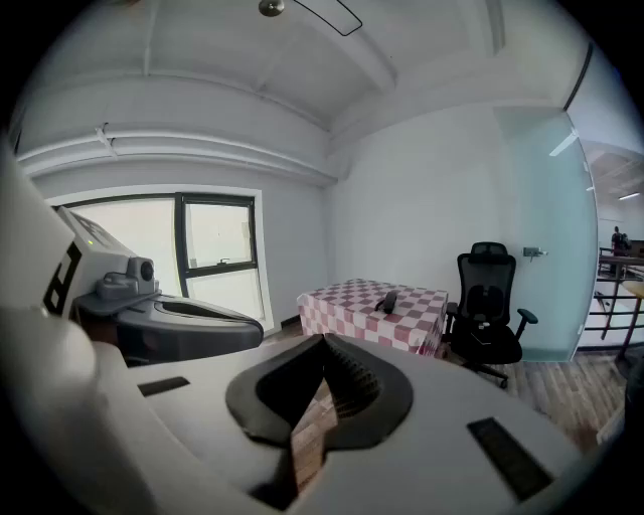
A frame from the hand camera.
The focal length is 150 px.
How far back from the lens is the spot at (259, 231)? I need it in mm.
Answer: Roughly 1754 millimeters.
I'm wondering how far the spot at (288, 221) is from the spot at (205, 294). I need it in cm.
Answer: Roughly 134.7 centimeters in a straight line.
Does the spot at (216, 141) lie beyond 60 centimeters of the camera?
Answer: yes
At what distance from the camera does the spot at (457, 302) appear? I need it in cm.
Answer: Roughly 116.6 centimeters.
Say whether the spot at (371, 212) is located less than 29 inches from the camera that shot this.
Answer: no
